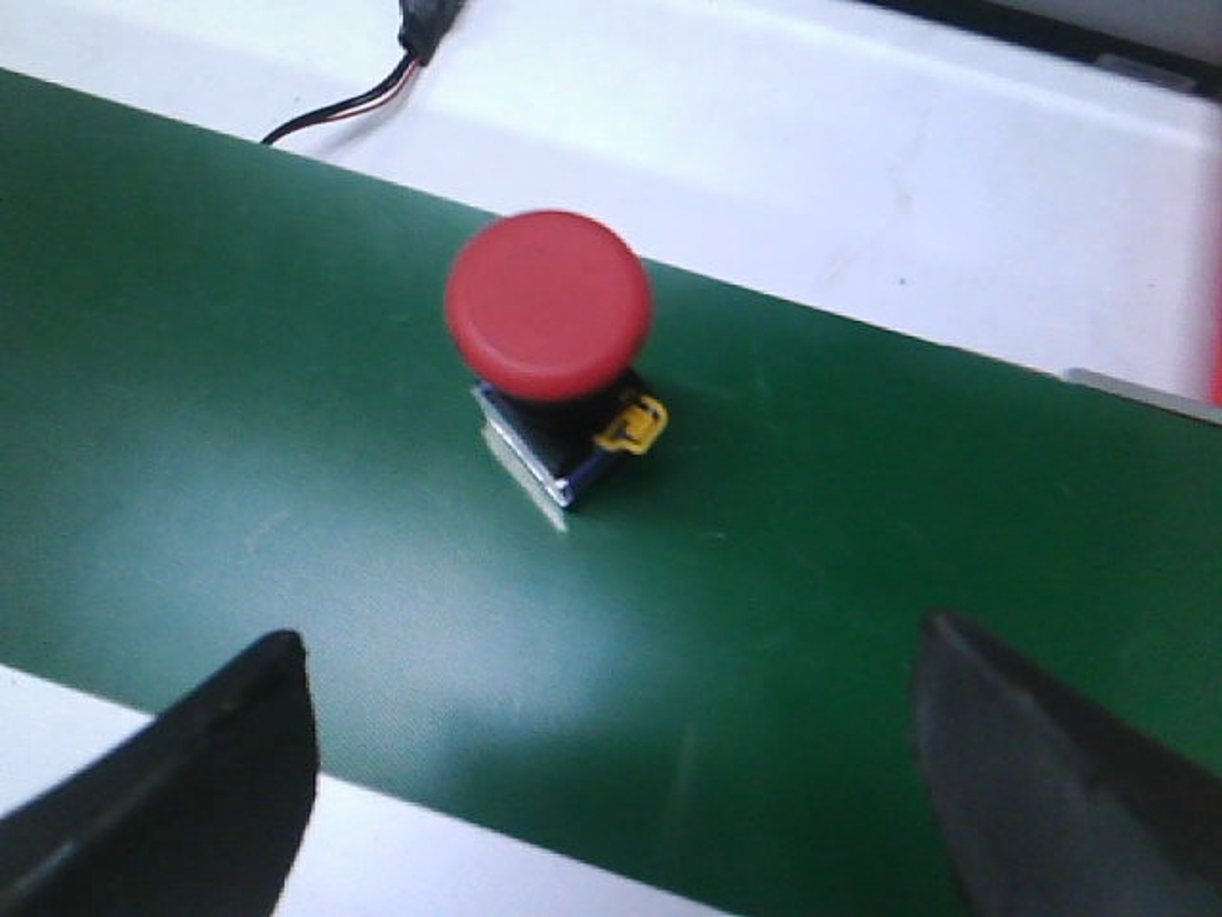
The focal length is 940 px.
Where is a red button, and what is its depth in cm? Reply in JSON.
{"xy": [548, 310], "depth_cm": 16.2}
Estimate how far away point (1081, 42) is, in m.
0.370
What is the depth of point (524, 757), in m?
0.215
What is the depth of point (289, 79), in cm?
35.3
